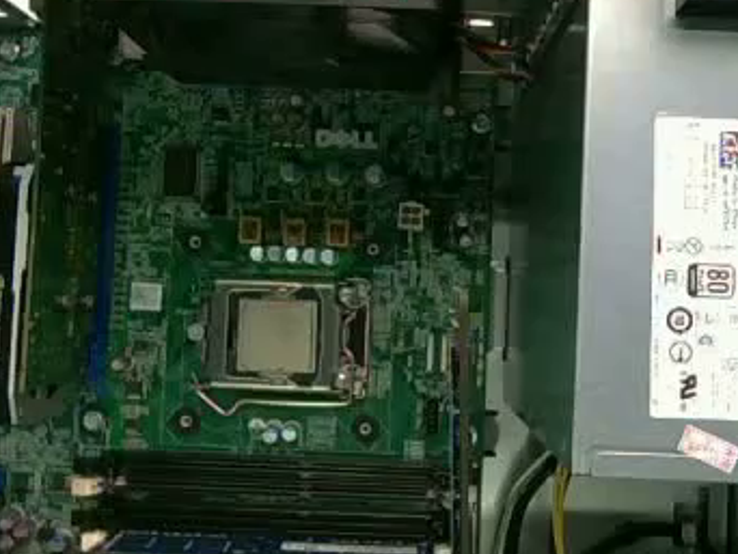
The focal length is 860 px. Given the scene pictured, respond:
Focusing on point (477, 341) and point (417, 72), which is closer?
point (417, 72)

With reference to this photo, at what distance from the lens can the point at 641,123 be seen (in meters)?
0.218

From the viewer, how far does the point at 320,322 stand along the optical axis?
1.165ft

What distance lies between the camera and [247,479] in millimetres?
355

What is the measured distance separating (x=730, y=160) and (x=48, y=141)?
0.222m

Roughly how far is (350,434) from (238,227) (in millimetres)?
98

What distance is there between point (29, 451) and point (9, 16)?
181mm

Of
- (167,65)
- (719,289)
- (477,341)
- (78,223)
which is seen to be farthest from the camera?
(477,341)

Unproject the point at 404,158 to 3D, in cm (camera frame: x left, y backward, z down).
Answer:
(-1.5, -36.1, -5.0)

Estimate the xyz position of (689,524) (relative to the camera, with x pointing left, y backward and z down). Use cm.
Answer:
(-13.7, -36.2, 10.6)

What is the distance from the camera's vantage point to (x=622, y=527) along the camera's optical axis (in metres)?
0.364

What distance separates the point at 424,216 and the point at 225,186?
0.276 ft

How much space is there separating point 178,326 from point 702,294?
22.1 cm

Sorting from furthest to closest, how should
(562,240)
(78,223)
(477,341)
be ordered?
(477,341)
(78,223)
(562,240)

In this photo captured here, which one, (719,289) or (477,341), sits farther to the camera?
(477,341)

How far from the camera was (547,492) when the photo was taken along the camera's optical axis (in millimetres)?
357

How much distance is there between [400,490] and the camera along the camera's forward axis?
353 millimetres

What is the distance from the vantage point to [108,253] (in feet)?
1.177

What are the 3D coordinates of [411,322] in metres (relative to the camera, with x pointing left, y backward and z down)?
(-0.018, -0.359, 0.019)

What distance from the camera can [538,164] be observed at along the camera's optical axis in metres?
0.294

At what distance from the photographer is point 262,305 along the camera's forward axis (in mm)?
356

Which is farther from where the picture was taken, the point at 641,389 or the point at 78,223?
the point at 78,223

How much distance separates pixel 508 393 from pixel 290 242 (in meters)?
0.109
